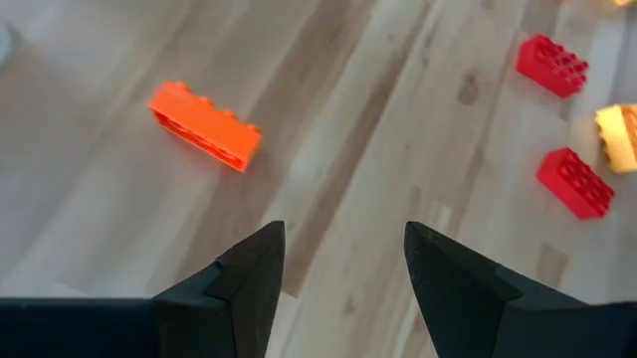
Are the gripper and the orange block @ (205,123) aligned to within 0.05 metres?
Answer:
No
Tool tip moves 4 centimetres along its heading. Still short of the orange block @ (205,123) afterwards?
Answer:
Yes
